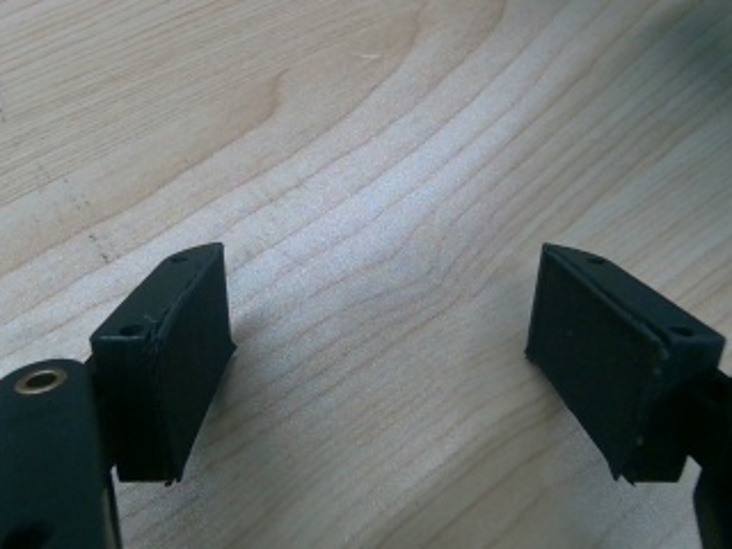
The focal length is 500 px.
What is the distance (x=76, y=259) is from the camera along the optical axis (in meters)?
0.116

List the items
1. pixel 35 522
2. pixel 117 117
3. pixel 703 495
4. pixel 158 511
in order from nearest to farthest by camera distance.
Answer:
pixel 35 522, pixel 703 495, pixel 158 511, pixel 117 117

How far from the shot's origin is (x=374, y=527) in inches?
3.64

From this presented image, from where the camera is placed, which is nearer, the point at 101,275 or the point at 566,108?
the point at 101,275

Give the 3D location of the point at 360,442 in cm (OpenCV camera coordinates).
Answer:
(-0.1, 3.4, 10.0)

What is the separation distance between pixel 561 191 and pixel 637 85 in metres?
0.049

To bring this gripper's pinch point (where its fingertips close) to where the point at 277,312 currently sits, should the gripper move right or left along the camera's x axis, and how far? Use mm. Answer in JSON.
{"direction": "left", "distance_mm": 24}

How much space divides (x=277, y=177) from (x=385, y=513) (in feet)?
0.275

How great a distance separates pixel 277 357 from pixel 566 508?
64 mm

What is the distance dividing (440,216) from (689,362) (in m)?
0.069

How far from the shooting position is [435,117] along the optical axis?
0.141 meters

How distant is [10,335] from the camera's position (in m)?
0.107

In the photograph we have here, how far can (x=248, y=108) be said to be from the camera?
140 millimetres

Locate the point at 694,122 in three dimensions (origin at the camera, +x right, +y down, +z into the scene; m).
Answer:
(0.093, -0.043, 0.144)

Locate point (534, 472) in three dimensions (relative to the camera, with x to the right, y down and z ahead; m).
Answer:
(0.033, 0.039, 0.098)

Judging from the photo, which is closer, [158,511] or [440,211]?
[158,511]

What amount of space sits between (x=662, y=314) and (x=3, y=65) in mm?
183

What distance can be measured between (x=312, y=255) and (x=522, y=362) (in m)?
0.053

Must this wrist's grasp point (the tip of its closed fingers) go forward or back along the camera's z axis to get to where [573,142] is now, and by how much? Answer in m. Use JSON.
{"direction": "forward", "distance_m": 0.025}

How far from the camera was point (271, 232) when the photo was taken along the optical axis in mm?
122

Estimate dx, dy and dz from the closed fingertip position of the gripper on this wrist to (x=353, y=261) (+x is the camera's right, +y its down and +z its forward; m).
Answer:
(-0.007, -0.011, 0.005)

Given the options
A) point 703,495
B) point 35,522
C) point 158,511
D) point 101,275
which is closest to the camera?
point 35,522

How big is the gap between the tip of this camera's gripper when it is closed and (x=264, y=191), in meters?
0.045

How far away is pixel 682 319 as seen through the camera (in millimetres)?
70

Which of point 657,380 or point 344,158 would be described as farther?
point 344,158

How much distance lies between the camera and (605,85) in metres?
0.149

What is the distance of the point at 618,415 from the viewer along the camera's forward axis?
0.073 metres
